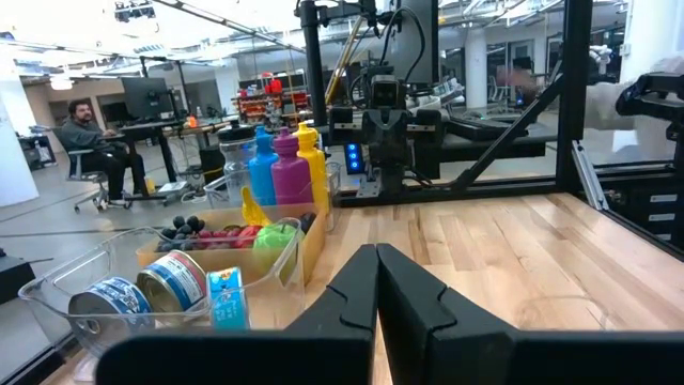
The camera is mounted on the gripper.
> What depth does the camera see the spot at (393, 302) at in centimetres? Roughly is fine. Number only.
8
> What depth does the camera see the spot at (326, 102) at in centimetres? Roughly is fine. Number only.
117
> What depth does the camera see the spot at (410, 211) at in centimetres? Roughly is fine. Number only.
72
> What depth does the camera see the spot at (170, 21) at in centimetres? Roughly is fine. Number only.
488
